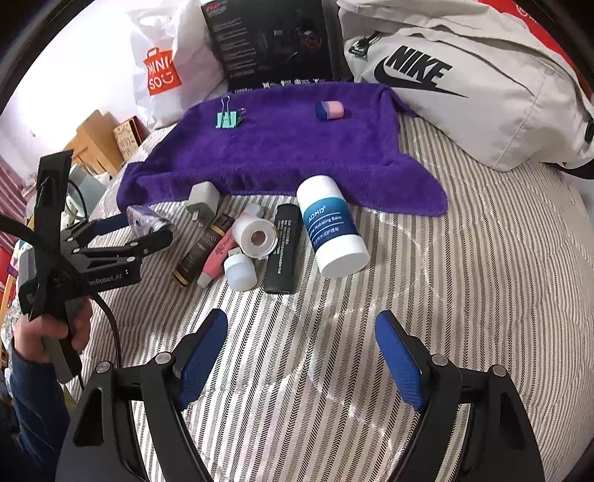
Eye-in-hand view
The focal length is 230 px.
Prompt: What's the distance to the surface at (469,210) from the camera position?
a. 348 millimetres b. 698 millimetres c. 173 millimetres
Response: c.

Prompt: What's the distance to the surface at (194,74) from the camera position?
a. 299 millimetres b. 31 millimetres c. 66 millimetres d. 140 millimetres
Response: a.

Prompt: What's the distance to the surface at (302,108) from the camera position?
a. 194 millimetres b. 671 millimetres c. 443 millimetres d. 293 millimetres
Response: d.

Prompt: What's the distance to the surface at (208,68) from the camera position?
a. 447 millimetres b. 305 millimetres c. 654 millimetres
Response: b.

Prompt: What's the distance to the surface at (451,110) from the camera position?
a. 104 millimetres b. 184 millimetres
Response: b.

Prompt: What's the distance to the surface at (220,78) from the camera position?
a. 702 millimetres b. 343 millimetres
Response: b.

